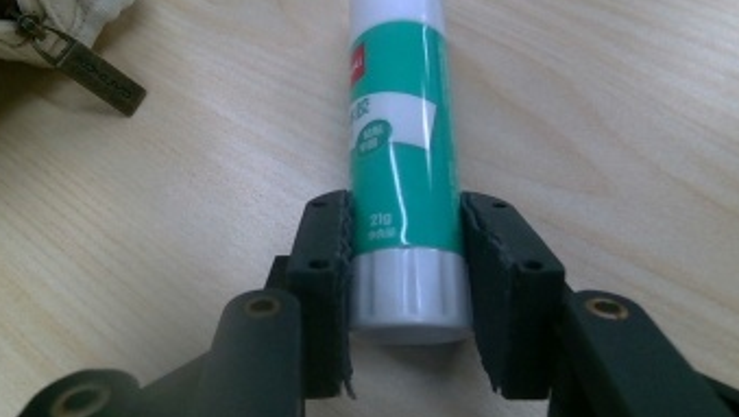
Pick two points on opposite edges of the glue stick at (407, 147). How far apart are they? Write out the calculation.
Real size ≈ 2.1 cm
Edges: (349, 147), (454, 147)
Size in pixels = 454 - 349 = 105 px
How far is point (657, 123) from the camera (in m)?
0.13
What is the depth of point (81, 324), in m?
0.11
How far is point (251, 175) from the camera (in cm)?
12.6
